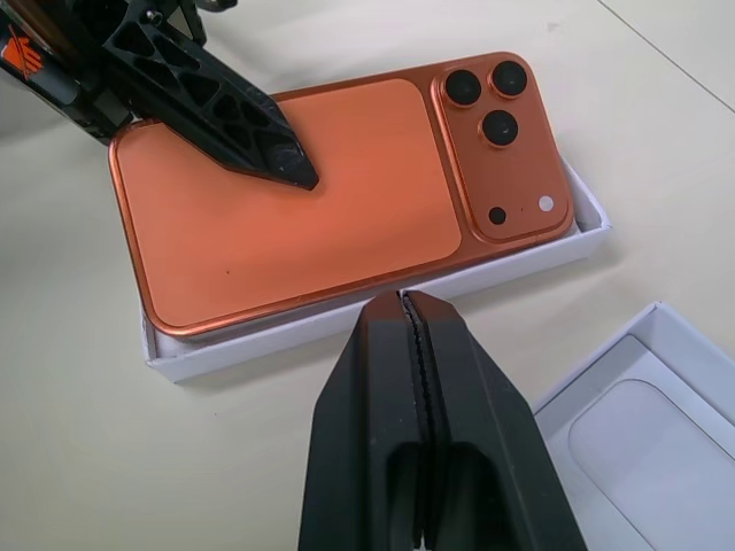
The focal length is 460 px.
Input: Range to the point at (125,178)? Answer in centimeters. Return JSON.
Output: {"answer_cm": 14.8}
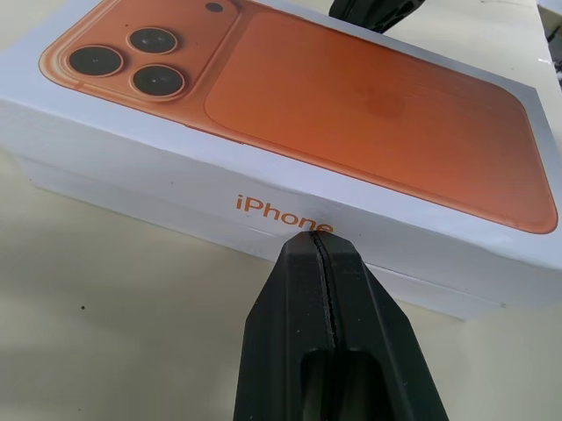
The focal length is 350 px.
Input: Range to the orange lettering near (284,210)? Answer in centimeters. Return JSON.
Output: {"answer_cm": 9.4}
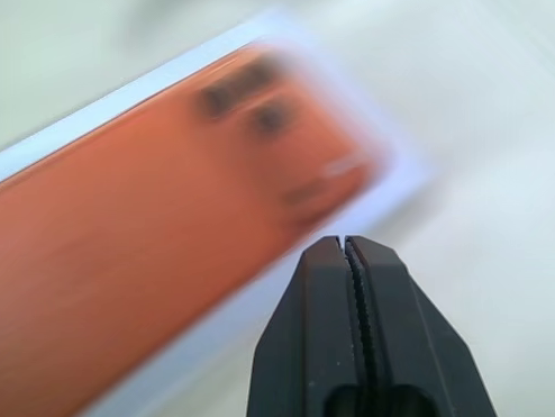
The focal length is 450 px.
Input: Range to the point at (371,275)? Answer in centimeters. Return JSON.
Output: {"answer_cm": 7.4}
